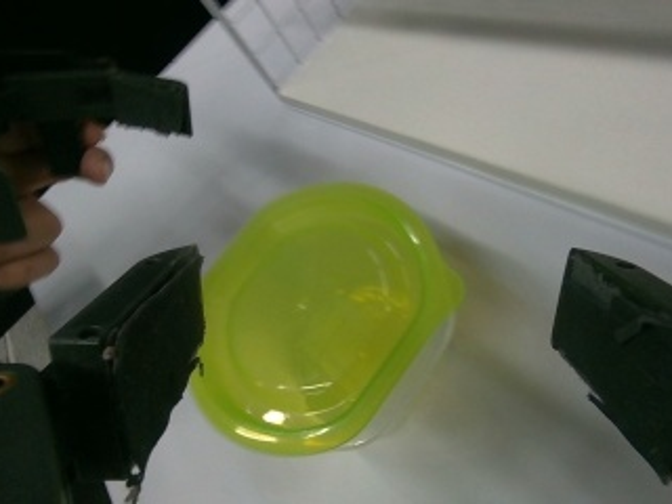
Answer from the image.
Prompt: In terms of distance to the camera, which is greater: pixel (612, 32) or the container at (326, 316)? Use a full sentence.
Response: Looking at pixel (612, 32) and the container at (326, 316), the one further back is pixel (612, 32).

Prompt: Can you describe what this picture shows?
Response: A clear container with a translucent yellow-green lid sits on a white surface between dark gripper jaws, with someone's fingers and another dark device visible at the left.

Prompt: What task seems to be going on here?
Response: A gripper appears to be positioned to grasp or release a lidded container.

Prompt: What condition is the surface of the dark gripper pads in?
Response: The dark pads look worn, with ragged, torn edges.

